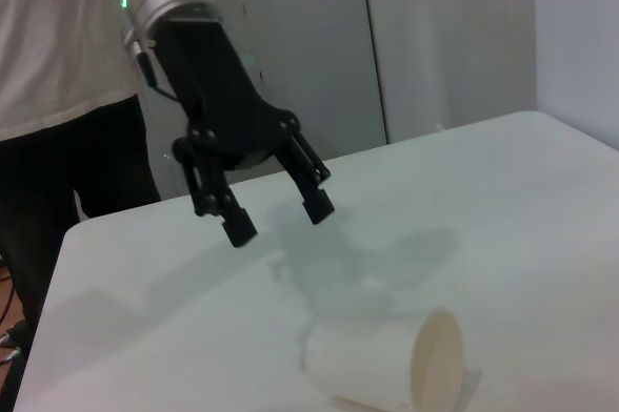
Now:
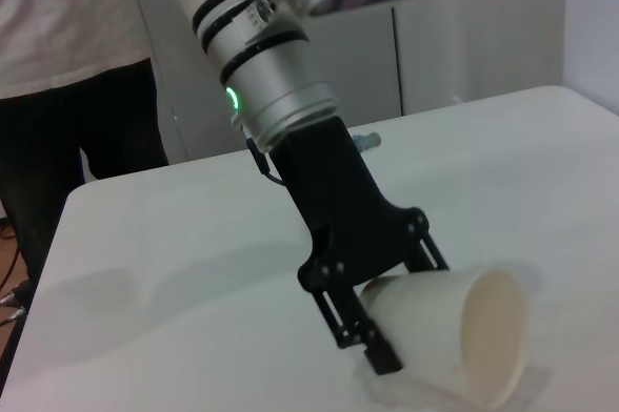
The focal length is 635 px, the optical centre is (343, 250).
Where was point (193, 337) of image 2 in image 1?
[192, 364]
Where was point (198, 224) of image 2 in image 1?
[193, 256]
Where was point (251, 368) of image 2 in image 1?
[249, 390]
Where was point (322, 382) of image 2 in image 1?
[318, 400]
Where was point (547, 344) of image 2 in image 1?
[531, 354]
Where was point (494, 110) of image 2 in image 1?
[472, 136]
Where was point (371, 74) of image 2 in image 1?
[354, 105]
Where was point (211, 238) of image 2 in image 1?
[205, 268]
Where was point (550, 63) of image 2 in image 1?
[524, 89]
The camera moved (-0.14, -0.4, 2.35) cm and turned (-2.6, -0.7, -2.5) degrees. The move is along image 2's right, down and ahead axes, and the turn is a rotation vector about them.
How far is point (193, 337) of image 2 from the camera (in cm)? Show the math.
Match in image 1: (192, 364)
Lens distortion: small
Corrected for the turn = (192, 364) rotated by (2.6, 0.7, 2.5) degrees = (197, 328)
Parallax in y = 328 - 337 = -9 px, too small to triangulate
Depth by eye ≈ 46.9 cm
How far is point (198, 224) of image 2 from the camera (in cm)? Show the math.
Match in image 1: (193, 256)
Lens distortion: small
Corrected for the turn = (193, 256) rotated by (2.6, 0.7, 2.5) degrees = (202, 221)
Parallax in x = 202 - 198 = 4 px, too small to triangulate
Depth by eye ≈ 61.1 cm
